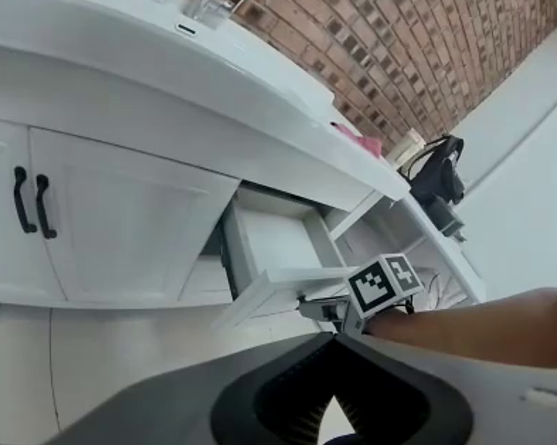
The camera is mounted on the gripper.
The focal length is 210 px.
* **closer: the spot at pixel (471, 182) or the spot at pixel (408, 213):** The spot at pixel (408, 213)
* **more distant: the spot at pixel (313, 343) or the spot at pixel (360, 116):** The spot at pixel (360, 116)
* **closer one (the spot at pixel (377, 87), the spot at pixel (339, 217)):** The spot at pixel (339, 217)
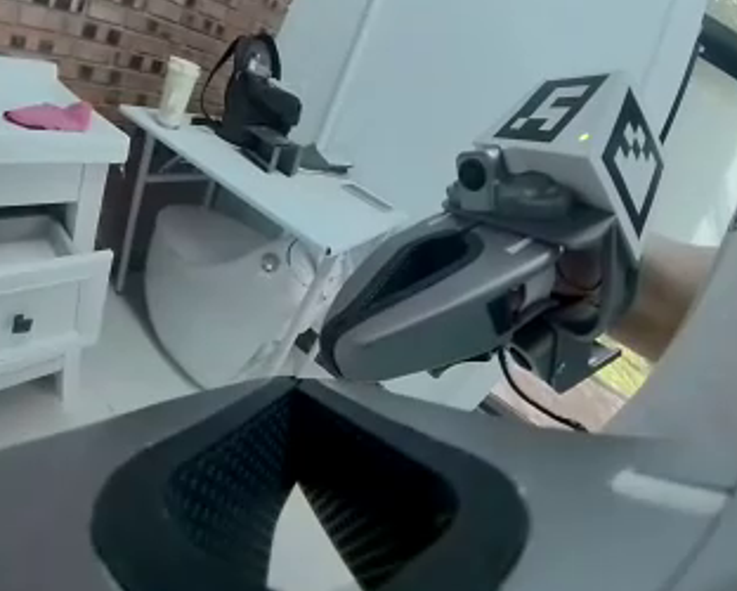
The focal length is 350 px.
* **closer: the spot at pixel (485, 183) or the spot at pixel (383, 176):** The spot at pixel (485, 183)
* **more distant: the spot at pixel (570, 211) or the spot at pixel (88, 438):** The spot at pixel (570, 211)
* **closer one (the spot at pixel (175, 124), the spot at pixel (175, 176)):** The spot at pixel (175, 124)
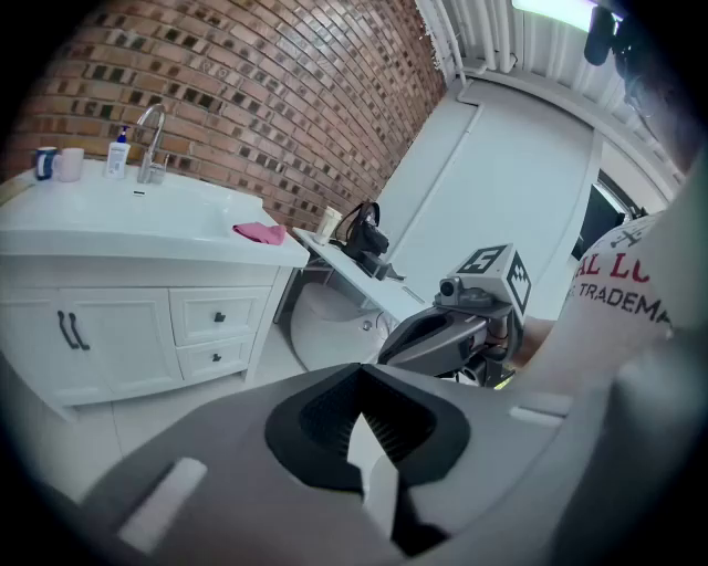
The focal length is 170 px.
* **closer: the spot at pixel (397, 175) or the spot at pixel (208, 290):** The spot at pixel (208, 290)
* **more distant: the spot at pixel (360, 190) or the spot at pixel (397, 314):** The spot at pixel (360, 190)
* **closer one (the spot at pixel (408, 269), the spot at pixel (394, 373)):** The spot at pixel (394, 373)
